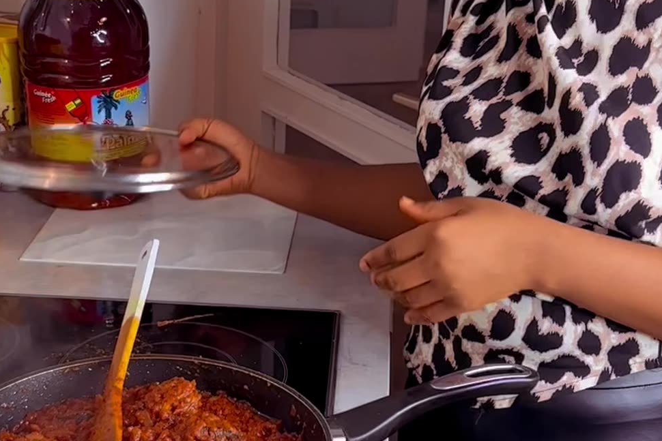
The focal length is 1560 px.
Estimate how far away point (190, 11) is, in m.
2.118
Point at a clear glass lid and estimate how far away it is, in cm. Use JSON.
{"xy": [98, 159], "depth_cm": 142.7}
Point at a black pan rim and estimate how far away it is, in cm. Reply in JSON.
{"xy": [134, 358], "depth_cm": 134.8}
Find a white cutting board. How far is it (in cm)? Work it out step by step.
Position in the image: (176, 232)
Endpoints: (32, 242), (291, 232)
Span in pixels = sqrt((291 - 32)^2 + (242 - 232)^2) = 259 px
True span: about 27.4 cm
Depth = focal length * true span / span in pixels = 1560 * 27.4 / 259 = 165.0 cm
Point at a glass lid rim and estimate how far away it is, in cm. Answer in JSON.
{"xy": [91, 179], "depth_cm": 133.4}
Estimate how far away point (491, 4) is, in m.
1.467
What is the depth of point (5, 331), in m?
1.439
